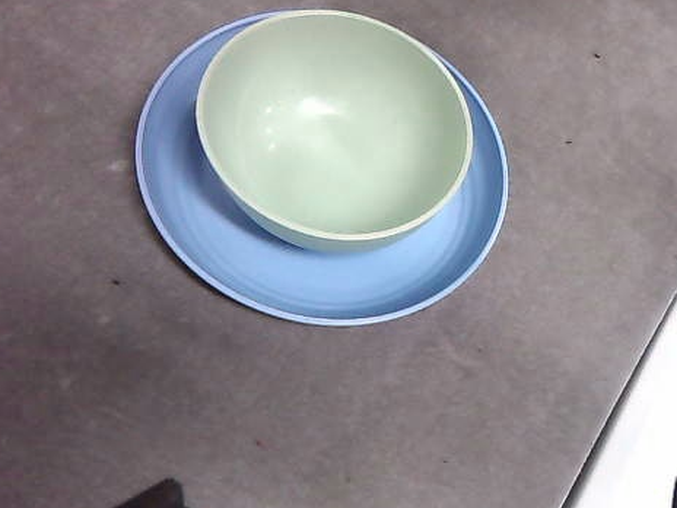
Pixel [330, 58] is 1.4 inches above the work surface.
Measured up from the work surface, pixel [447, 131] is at 1.6 inches.
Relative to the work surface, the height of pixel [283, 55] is 1.6 inches.
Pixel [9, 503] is 0.0 inches above the work surface.
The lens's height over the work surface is 13.2 inches.
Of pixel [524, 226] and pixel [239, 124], pixel [239, 124] is higher.
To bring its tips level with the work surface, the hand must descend 8.3 inches.
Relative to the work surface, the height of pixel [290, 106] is 0.6 inches.
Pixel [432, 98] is 1.6 inches above the work surface.
